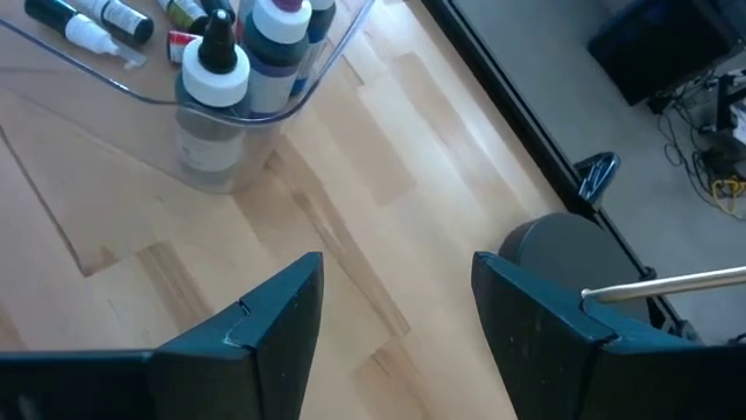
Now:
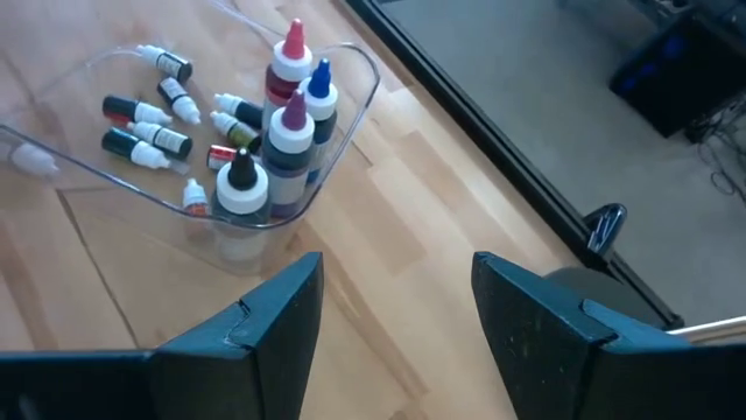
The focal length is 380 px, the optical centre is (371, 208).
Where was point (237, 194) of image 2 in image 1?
[210, 77]
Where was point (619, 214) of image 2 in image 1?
[613, 163]
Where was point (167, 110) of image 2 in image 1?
out of view
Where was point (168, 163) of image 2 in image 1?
[116, 49]
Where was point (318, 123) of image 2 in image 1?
[315, 12]
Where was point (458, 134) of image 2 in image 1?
[457, 62]
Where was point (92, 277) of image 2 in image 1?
[16, 179]
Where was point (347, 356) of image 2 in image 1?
[328, 289]
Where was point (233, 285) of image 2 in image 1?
[200, 203]
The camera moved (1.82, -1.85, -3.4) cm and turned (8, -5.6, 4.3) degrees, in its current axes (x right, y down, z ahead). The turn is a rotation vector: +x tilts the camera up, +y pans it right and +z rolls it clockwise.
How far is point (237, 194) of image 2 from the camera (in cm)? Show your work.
In image 1: (210, 77)
Lens distortion: small
With the camera's turn undone = (210, 77) rotated by (-8, 5.6, -4.3) degrees = (250, 148)
Disparity in y = 148 - 194 = -46 px
Pixels from centre = 148 - 208 = -60 px
Depth = (focal length · move down - pixels from centre · move ahead) / disparity = (380 · (-1.85) - (-60) · (-3.4)) / (-46) = (-703 - 204) / (-46) = -907 / (-46) = 19.7 cm
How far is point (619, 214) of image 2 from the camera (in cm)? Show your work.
In image 1: (613, 163)
Lens distortion: small
With the camera's turn undone = (613, 163) rotated by (-8, 5.6, -4.3) degrees = (663, 194)
Disparity in x = 663 - 619 = 44 px
Pixels from centre = 663 - 371 = 292 px
Depth = (focal length · move right - pixels from centre · move ahead) / disparity = (380 · 1.82 - 292 · (-3.4)) / 44 = (691.6 - (-992.8)) / 44 = 1684.4 / 44 = 38.3 cm
